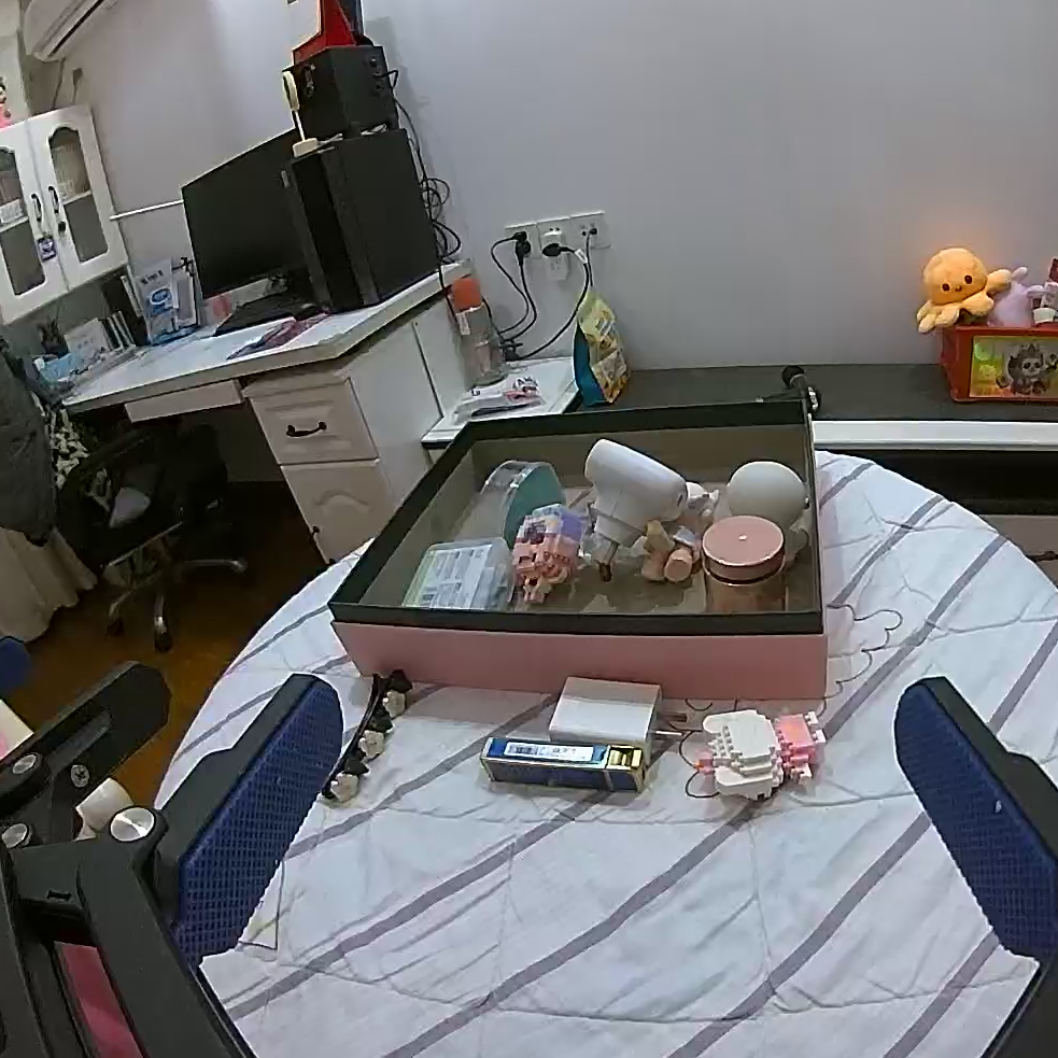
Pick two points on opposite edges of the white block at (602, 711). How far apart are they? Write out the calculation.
True size: about 5.0 cm
Endpoints: (555, 707), (655, 717)
Size in the image = sqrt((655 - 555)^2 + (717 - 707)^2) = 100 px
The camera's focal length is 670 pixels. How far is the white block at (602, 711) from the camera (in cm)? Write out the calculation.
Distance from the camera = focal length * true size / size in the image = 670 * 5.0 / 100 = 33.5 cm
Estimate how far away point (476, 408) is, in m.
1.367
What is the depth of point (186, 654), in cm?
155.1
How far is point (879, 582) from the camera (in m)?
0.373
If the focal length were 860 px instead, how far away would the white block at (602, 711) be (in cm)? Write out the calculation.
Distance from the camera = focal length * true size / size in the image = 860 * 5.0 / 100 = 43.0 cm
